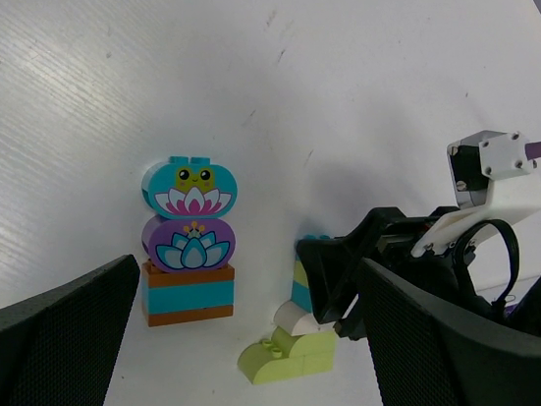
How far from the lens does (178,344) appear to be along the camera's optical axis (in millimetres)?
308

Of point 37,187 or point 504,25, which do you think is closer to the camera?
point 37,187

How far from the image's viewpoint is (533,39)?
1.495 ft

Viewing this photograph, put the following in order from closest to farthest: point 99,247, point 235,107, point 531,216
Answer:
point 99,247
point 235,107
point 531,216

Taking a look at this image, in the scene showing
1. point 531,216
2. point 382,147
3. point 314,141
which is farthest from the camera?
point 531,216

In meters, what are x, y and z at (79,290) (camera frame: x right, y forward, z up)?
(-0.053, 0.103, -0.024)

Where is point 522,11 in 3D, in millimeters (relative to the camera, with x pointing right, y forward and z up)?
(282, 441, 214)

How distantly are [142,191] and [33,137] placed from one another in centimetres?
7.7

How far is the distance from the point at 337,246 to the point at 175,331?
0.148m

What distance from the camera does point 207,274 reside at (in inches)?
11.00

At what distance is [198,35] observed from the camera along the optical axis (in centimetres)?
28.7

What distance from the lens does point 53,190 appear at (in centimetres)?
25.6

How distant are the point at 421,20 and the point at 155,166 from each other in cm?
29.3

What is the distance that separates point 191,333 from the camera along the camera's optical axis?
0.312 m

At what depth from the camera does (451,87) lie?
40.7 cm

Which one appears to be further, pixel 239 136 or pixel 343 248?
pixel 239 136

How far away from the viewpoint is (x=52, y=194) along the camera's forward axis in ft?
0.839

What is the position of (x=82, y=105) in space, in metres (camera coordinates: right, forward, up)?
(-0.127, 0.258, 0.066)

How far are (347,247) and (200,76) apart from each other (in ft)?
0.544

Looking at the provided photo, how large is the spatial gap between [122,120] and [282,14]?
0.505 feet

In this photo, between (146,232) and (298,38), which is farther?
(298,38)

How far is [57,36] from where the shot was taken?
24.7 cm

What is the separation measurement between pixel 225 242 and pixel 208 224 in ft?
0.062
